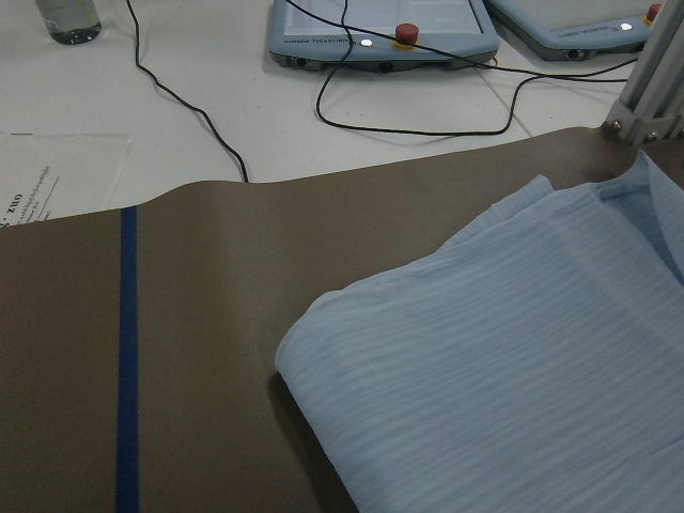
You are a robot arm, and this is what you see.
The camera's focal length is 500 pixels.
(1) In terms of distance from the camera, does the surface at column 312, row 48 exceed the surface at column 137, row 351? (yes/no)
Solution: yes
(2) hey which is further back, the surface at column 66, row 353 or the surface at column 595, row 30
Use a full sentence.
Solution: Of the surface at column 66, row 353 and the surface at column 595, row 30, the more remote from the camera is the surface at column 595, row 30.
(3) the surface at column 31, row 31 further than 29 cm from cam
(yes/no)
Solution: yes
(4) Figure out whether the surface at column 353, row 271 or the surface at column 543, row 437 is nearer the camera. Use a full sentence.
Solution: Out of the surface at column 543, row 437 and the surface at column 353, row 271, closest to the camera is the surface at column 543, row 437.
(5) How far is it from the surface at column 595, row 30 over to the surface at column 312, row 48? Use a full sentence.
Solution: The distance separating the surface at column 595, row 30 and the surface at column 312, row 48 is roughly 38.1 cm.
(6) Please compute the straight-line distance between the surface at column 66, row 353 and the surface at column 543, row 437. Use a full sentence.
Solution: The vector from the surface at column 66, row 353 to the surface at column 543, row 437 has a length of 24.8 cm.
